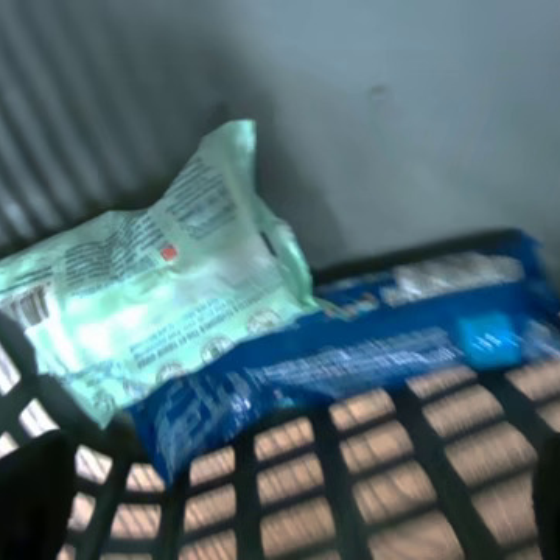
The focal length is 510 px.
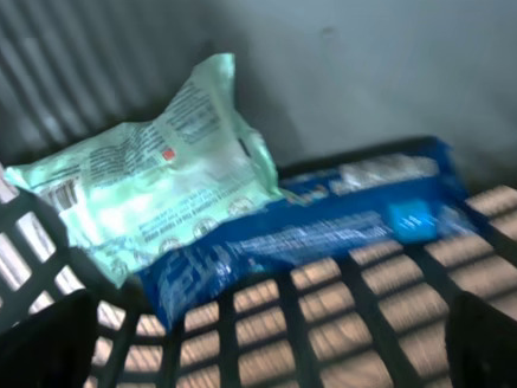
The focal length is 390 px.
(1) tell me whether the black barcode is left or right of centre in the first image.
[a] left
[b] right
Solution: [a] left
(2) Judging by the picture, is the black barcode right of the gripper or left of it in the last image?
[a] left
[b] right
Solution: [a] left
